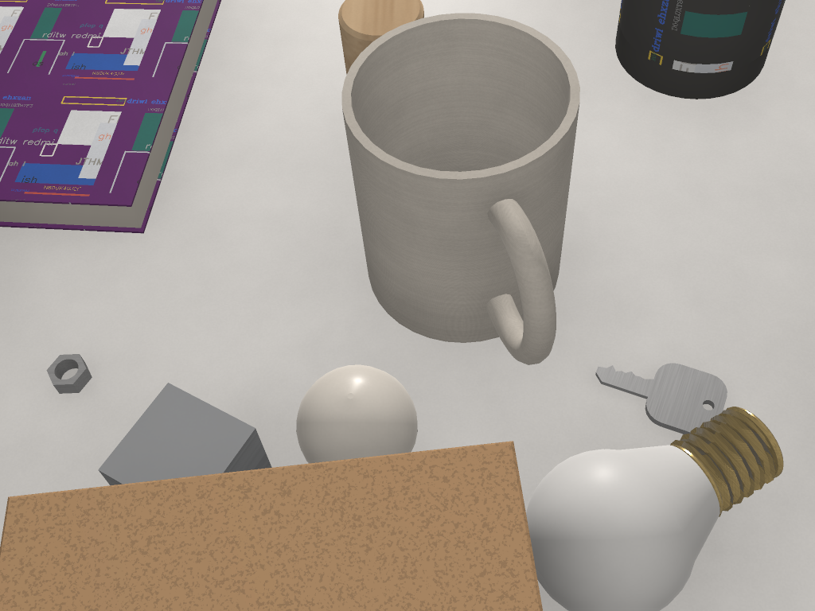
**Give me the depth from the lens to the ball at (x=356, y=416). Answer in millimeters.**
292 mm.

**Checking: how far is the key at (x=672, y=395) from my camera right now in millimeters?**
330 mm.

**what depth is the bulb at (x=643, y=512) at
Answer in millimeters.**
258 mm.

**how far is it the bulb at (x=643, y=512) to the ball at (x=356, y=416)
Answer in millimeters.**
90 mm.

